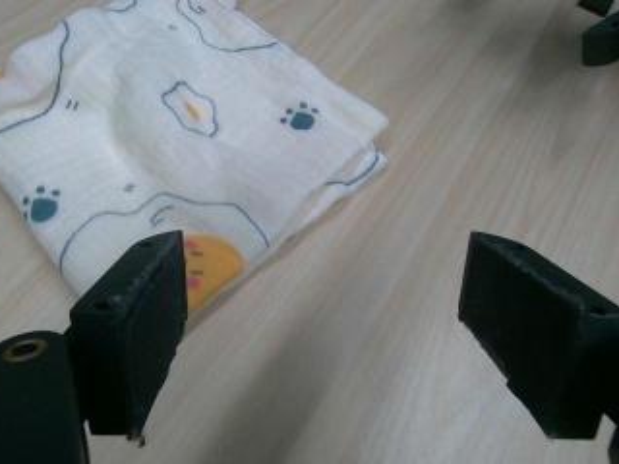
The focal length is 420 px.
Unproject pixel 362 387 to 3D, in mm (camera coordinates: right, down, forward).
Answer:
(19, 57, 154)

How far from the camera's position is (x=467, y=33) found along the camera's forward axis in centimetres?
27.8

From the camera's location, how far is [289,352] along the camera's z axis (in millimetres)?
156

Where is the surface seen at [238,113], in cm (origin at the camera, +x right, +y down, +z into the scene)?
(-3.3, -5.6, 19.6)

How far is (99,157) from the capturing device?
17.2 centimetres

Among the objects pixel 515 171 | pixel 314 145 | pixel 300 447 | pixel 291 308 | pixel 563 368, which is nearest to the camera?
pixel 563 368

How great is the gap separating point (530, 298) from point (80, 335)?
78mm

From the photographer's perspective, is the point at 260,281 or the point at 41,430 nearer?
the point at 41,430

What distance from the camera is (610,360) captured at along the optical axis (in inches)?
2.73

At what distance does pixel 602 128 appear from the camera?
0.248m

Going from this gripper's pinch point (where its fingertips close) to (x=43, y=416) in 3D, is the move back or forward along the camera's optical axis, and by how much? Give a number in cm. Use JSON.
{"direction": "back", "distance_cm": 6.4}

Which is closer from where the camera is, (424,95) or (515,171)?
(515,171)

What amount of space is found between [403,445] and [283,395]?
45mm

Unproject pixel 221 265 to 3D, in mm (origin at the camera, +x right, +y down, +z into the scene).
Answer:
(-34, 13, 159)

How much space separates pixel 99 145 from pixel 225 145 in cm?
5.3

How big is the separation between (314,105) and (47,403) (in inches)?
6.81

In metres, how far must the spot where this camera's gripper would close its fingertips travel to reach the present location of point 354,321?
0.061

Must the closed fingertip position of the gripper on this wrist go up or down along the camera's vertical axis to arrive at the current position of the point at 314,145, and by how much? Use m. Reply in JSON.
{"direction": "up", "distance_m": 0.046}

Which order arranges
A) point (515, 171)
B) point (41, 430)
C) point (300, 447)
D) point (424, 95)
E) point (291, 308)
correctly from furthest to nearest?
point (424, 95), point (515, 171), point (291, 308), point (300, 447), point (41, 430)

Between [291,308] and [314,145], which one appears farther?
[314,145]

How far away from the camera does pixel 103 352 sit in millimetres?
65

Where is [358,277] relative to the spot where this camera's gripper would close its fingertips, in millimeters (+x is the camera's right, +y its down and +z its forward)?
(16, 11, 62)

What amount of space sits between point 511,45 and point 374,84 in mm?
109

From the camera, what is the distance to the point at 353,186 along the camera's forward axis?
194 millimetres

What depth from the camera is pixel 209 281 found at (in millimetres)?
155

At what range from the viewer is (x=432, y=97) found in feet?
0.789

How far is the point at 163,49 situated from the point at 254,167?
7.9 centimetres
